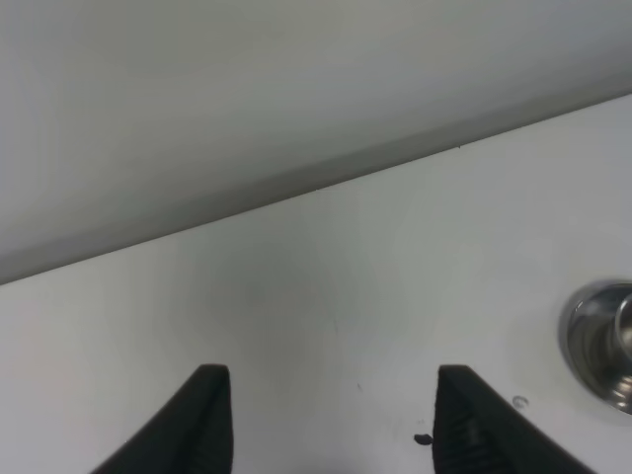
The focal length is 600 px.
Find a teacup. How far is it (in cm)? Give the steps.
Position in the image: (600, 341)
Endpoints: (594, 282), (594, 394)
Span in pixels = 394 − 282 = 112 px
Physical span ≈ 9.2 cm
Depth = focal length × physical span / span in pixels = 600 × 9.2 / 112 = 49.3 cm
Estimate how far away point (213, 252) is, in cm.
50.8
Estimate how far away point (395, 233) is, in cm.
51.3
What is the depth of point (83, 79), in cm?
38.0
